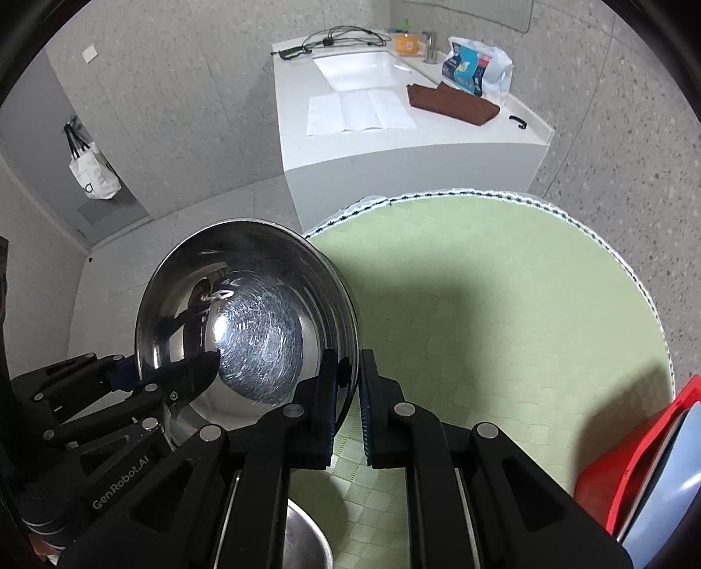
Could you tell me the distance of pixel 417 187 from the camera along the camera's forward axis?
1.613 feet

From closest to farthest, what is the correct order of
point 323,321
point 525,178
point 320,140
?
point 323,321 < point 320,140 < point 525,178

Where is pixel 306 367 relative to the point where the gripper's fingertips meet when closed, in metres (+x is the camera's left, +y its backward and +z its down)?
(0.026, -0.028, 0.011)

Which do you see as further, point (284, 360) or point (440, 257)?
point (440, 257)

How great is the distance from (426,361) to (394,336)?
30 millimetres

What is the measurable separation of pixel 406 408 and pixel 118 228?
246.7cm

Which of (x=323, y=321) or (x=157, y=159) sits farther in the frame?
(x=157, y=159)

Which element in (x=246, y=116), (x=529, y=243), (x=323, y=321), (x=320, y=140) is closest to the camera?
(x=323, y=321)

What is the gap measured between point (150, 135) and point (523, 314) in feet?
6.045

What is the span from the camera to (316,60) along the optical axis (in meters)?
0.782

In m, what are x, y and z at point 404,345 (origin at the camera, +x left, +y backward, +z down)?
(-0.042, -0.196, 0.043)

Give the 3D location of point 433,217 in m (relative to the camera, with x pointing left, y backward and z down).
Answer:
(-0.078, -0.235, -0.065)

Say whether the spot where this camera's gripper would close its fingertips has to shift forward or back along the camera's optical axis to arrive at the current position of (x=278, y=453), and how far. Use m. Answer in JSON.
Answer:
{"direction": "back", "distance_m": 0.072}

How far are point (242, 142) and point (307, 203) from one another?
1.310 metres

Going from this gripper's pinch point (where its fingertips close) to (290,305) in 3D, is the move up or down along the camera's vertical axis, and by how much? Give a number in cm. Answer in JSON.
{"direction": "up", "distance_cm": 2.6}

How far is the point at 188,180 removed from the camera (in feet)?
4.897

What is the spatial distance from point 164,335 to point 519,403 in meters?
0.274

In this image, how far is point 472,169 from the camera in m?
0.472

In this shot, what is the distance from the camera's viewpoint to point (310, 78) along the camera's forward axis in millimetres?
640

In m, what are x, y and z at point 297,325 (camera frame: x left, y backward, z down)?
(0.030, -0.159, 0.022)

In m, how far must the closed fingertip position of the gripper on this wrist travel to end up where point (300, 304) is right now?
0.048

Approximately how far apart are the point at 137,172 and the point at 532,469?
6.692 feet

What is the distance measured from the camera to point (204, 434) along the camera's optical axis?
6.2 centimetres

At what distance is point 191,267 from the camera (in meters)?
0.154

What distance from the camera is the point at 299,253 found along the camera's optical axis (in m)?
0.145

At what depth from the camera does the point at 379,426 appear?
0.073m
